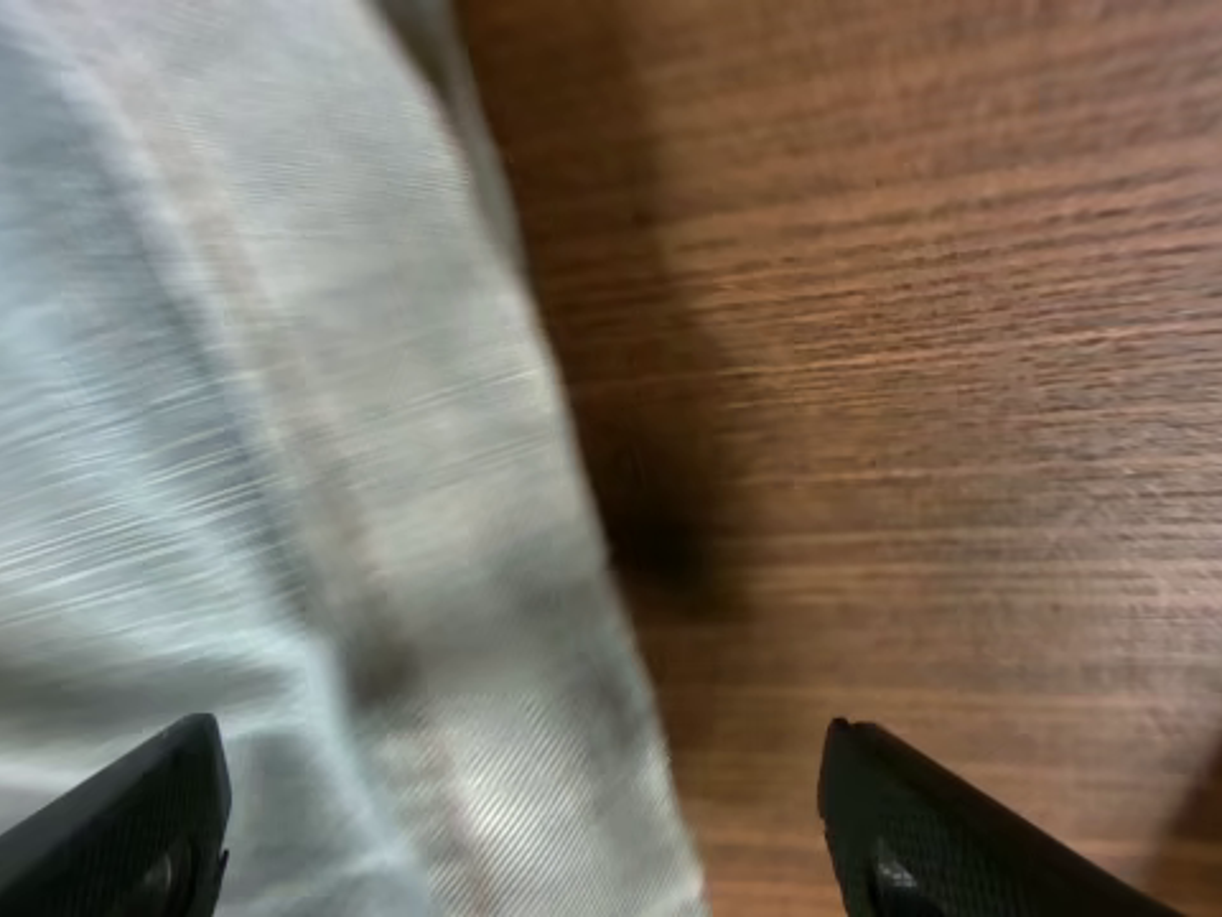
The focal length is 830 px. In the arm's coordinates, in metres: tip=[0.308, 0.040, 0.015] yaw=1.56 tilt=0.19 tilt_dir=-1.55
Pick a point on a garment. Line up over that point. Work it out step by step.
Garment: pixel (156, 467)
Spot straight below the gripper: (577, 618)
Gap right in the image: about -0.064 m
Gap up in the image: about 0.018 m
Image right, in the arm's axes = (cos(yaw), sin(yaw)) = (cos(1.56), sin(1.56)) = (0.011, 1.000)
Image up, in the arm's axes = (-sin(yaw), cos(yaw)) = (-1.000, 0.011)
Move = gap right * image right + gap up * image up = -0.064 * (0.011, 1.000) + 0.018 * (-1.000, 0.011) = (-0.019, -0.064) m
New position = tip + move = (0.308, 0.040) + (-0.019, -0.064) = (0.289, -0.024) m
Length of the move = sqrt((-0.019)^2 + (-0.064)^2) = 0.067 m
Lined up already (within 0.02 m)? 0.067 >= 0.02, so no
